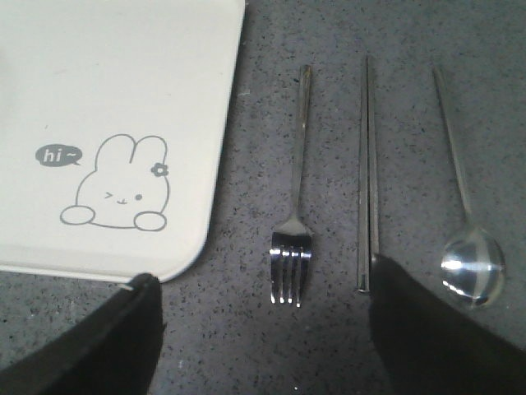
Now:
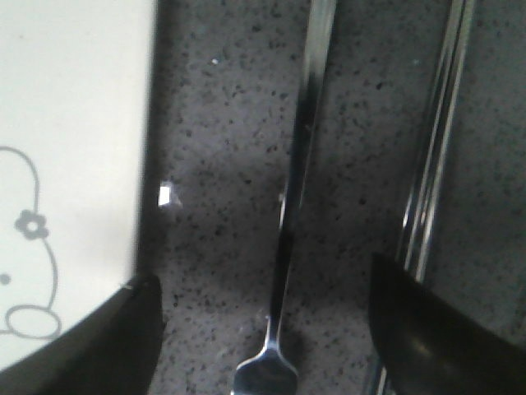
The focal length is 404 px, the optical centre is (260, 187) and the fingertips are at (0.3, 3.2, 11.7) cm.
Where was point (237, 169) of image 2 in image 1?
[268, 145]
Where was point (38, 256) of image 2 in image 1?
[160, 184]
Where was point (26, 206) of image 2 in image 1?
[158, 161]
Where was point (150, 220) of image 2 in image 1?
[223, 167]
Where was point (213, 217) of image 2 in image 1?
[256, 167]
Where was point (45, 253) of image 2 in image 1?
[164, 183]
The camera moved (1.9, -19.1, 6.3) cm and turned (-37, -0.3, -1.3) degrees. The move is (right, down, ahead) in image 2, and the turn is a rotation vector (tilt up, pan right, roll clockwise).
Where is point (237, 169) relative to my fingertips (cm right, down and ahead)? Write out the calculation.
In image 1: (268, 145)
Lens distortion: small
With the camera's turn undone = (268, 145) rotated by (37, 0.3, 1.3) degrees = (279, -189)
Disparity in y = -189 - 169 = -358 px
Pixels from centre = -189 - 187 = -376 px
Depth = (focal length · move down - pixels from centre · move ahead) / disparity = (404 · (-19.1) - (-376) · 6.3) / (-358) = (-7716.4 - (-2368.8)) / (-358) = -5347.6 / (-358) = 14.9 cm
Right of the camera = (x - centre x) · depth / focal length = (237 - 260) · 14.9 / 404 = -0.8 cm
Down from the camera = (y - centre y) · depth / focal length = (169 - 187) · 14.9 / 404 = -0.7 cm
From the fingertips = (right, down, depth) - fingertips = (-0.8, -0.7, 14.9) - (0.3, 3.2, 11.7) = (-1.1, -3.9, 3.2) cm
Between the fingers? no
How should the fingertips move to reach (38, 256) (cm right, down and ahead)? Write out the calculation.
In image 1: (160, 184)
Lens distortion: small
With the camera's turn undone = (160, 184) rotated by (37, 0.3, 1.3) degrees = (140, -125)
Disparity in y = -125 - 256 = -381 px
Pixels from centre = -125 - 187 = -312 px
Depth = (focal length · move down - pixels from centre · move ahead) / disparity = (404 · (-19.1) - (-312) · 6.3) / (-381) = (-7716.4 - (-1965.6)) / (-381) = -5750.8 / (-381) = 15.1 cm
Right of the camera = (x - centre x) · depth / focal length = (38 - 260) · 15.1 / 404 = -8.3 cm
Down from the camera = (y - centre y) · depth / focal length = (256 - 187) · 15.1 / 404 = 2.6 cm
From the fingertips = (right, down, depth) - fingertips = (-8.3, 2.6, 15.1) - (0.3, 3.2, 11.7) = (-8.6, -0.6, 3.4) cm
Between the fingers? no
